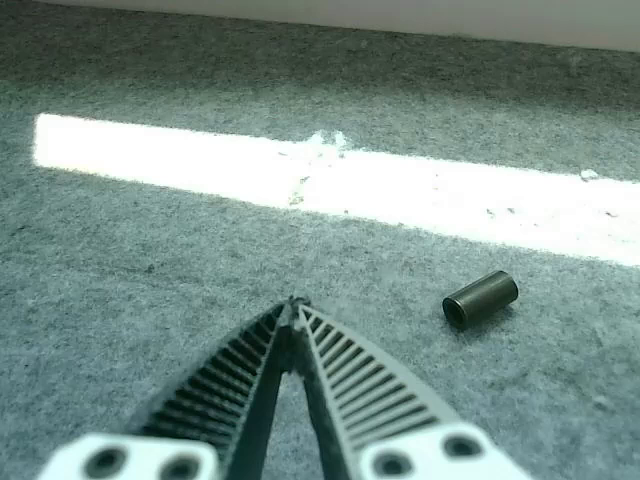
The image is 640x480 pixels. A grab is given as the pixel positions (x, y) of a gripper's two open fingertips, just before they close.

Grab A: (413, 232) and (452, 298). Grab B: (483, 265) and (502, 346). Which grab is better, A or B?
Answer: B

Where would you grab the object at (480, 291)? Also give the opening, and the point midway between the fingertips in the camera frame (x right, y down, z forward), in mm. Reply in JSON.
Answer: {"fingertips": [[452, 276], [506, 335]], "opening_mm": 40, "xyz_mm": [81, 33, 231]}

